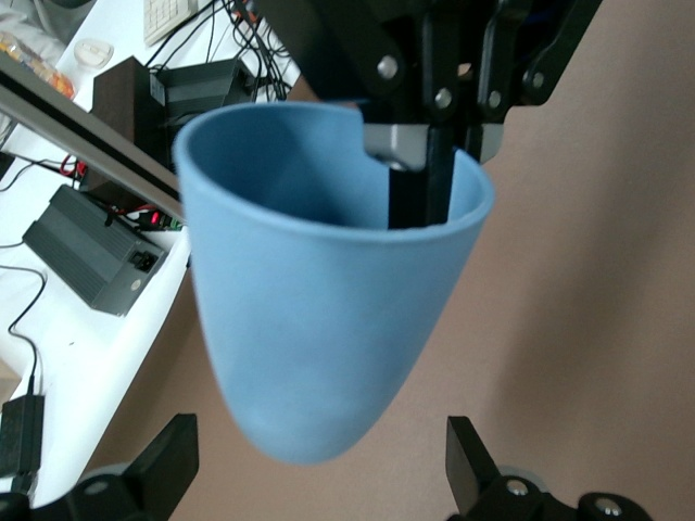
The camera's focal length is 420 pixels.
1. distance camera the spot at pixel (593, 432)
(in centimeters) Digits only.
38.4
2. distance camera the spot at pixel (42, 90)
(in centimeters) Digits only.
36.9
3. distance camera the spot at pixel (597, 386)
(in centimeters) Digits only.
39.4
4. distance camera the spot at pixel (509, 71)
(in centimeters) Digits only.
14.0
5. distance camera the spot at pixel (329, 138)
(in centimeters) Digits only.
17.1
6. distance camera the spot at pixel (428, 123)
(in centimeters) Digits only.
12.8
